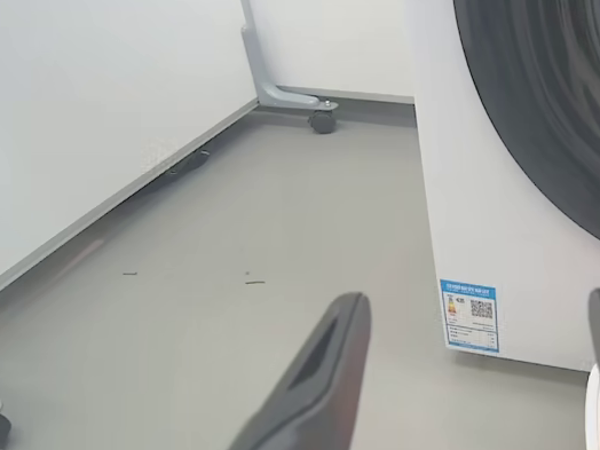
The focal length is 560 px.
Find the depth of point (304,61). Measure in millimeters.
1178
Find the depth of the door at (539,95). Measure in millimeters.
421
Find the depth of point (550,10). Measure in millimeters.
390
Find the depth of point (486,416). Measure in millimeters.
515
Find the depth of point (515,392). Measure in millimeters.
533
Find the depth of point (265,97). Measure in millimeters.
1241
